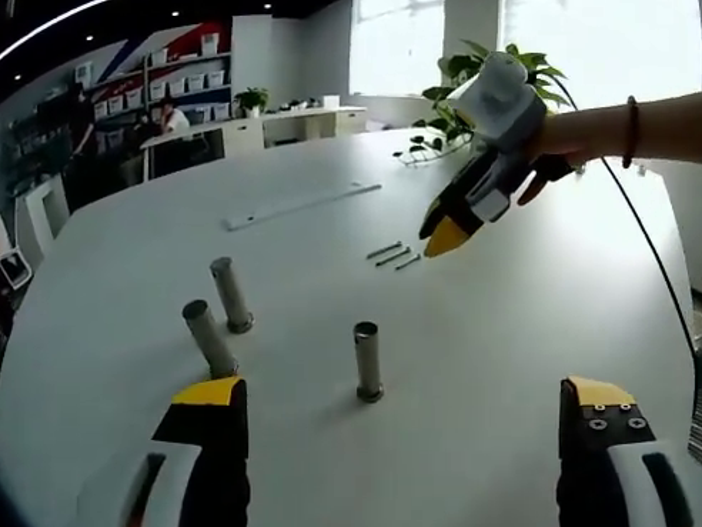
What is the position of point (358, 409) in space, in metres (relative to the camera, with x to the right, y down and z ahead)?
(0.003, 0.098, 0.187)

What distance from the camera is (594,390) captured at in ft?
0.238

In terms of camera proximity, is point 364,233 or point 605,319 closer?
point 605,319

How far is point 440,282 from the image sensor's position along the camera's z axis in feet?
0.991

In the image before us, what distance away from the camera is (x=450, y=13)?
2.127 meters

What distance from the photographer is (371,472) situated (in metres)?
0.147

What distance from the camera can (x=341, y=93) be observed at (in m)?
4.165

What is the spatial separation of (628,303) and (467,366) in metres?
0.229

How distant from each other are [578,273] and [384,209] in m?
0.303

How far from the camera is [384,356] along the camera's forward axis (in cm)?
22.5

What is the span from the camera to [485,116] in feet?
0.692

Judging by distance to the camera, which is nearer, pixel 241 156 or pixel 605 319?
pixel 605 319

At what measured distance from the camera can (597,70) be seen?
1314 mm

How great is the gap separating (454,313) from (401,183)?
1.269ft

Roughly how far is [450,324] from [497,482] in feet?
0.472

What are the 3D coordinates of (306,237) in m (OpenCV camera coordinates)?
(-0.060, -0.034, 0.399)

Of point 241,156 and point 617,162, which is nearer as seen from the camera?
point 241,156

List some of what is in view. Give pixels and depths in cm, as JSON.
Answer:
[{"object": "small pin", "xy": [367, 360], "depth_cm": 17.1}]
